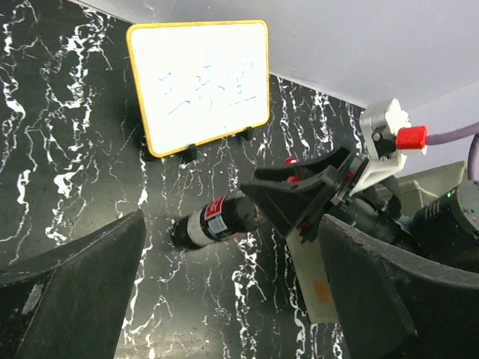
Q: From the jaws, how far left or right is the whiteboard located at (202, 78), in inches?
A: Estimate: 2 inches left.
Q: By how much should the gripper move forward to bring its tips level with the whiteboard, in inches?
A: Approx. 16 inches.
